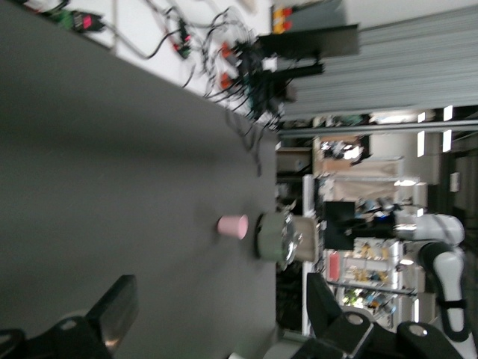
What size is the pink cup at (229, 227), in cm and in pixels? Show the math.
True span ~ 10.5 cm
Edge pixels: (217, 227), (247, 227)
Apparent span = 247 - 217 = 30 px
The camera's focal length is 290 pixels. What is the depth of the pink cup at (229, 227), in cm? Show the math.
Distance = focal length * true span / apparent span = 290 * 10.5 / 30 = 101.5 cm
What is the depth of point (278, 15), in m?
1.59
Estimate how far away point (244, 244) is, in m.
1.23
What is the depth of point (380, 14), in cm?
226.1
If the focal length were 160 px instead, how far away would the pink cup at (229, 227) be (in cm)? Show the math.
Distance = focal length * true span / apparent span = 160 * 10.5 / 30 = 56.0 cm
